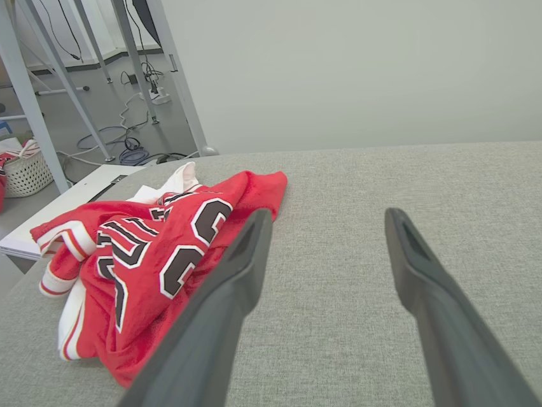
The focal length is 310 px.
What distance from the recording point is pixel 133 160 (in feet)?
4.389

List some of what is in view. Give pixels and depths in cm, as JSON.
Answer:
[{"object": "garment", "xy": [157, 258], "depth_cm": 23.0}, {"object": "basket", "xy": [26, 170], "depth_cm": 119.8}]

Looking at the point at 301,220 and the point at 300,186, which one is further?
the point at 300,186

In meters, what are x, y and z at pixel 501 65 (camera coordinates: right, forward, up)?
(0.430, 0.515, 0.259)

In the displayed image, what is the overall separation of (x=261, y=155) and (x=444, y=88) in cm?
39.7

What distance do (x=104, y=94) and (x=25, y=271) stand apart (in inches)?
69.50

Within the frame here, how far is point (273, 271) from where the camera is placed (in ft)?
0.921

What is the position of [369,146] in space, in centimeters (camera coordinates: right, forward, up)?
(22.4, 68.2, 13.1)

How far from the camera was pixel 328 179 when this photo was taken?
378 millimetres

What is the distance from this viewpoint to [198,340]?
0.067 m

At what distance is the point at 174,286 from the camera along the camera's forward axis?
0.237m

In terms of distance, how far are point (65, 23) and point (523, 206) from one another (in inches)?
131.88

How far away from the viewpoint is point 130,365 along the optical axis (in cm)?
21.4

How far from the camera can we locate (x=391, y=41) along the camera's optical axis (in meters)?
0.538

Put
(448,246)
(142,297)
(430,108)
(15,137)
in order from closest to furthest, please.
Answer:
1. (142,297)
2. (448,246)
3. (430,108)
4. (15,137)

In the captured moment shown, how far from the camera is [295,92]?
0.643m

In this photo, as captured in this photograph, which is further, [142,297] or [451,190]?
[451,190]

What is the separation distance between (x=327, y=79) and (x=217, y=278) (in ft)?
1.994
